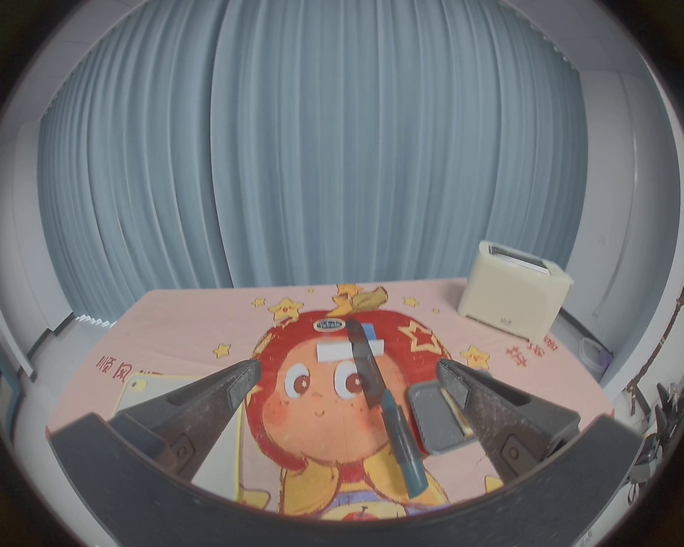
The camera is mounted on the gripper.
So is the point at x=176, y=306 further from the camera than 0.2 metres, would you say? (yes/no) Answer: yes
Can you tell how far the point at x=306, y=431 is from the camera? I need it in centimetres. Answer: 19.6
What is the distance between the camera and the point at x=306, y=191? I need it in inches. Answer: 33.5
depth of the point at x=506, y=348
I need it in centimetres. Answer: 29.5
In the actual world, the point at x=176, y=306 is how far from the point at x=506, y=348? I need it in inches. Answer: 32.2
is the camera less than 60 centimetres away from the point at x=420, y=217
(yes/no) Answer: no
